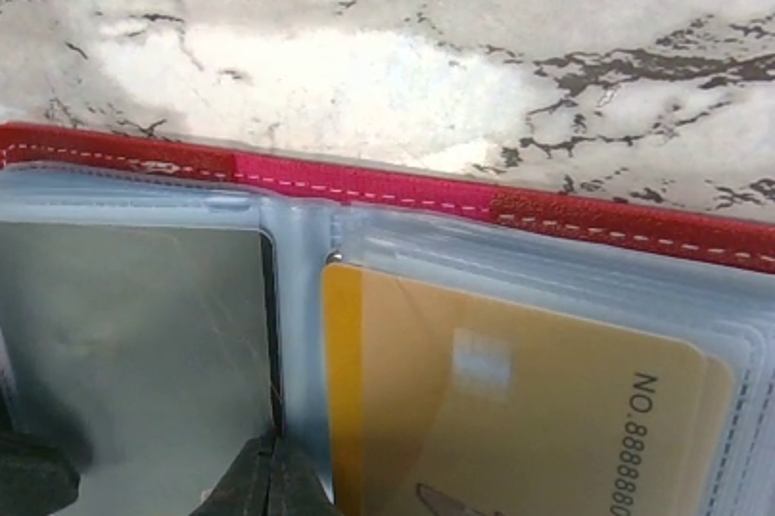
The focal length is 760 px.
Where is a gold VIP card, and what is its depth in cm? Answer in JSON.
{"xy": [518, 442], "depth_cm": 10.5}
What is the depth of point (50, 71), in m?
0.138
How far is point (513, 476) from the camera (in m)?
0.108
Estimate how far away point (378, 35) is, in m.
0.105
